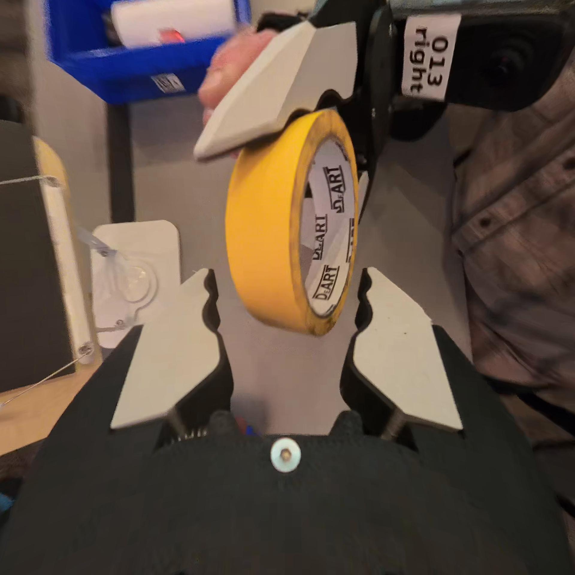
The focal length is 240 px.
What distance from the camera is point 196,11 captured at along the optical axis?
1.212ft

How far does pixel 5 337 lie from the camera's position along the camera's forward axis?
234 millimetres

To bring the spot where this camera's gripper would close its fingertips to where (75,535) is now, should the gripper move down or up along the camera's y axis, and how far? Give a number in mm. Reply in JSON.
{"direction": "down", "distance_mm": 51}

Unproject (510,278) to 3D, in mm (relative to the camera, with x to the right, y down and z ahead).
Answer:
(299, -13, 323)

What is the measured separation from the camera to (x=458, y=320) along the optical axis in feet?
1.321

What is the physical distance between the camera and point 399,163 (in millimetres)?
415

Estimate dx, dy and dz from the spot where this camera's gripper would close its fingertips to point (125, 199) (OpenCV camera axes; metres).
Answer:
(-0.302, -0.152, 0.305)

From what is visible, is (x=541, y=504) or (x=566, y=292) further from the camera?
(x=566, y=292)

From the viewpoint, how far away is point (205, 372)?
0.070 meters

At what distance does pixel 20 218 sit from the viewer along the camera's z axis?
0.254m

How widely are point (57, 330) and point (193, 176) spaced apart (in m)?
0.316

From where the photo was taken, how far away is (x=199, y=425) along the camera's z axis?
6.8cm

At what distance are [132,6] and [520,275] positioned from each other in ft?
2.253

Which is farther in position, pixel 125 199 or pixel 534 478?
pixel 125 199

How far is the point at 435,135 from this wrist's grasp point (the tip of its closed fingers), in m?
0.445

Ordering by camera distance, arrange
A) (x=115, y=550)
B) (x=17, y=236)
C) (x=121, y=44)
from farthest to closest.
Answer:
(x=121, y=44) > (x=17, y=236) > (x=115, y=550)

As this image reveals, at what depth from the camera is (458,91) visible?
0.144 meters

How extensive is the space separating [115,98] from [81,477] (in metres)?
0.606

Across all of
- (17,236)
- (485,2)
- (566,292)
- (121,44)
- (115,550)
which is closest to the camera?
(115,550)

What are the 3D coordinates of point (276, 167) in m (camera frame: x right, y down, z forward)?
(-0.003, -0.038, 0.076)

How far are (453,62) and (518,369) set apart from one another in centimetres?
49.6

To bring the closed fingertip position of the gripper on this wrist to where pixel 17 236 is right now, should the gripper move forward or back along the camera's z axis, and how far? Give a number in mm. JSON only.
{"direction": "forward", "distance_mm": 108}

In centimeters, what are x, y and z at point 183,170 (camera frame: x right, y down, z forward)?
(-19.0, -21.3, 44.1)

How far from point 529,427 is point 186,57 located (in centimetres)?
170.9

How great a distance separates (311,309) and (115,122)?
1.901ft

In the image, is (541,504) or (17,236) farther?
(17,236)

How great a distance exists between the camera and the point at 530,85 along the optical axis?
12.1 cm
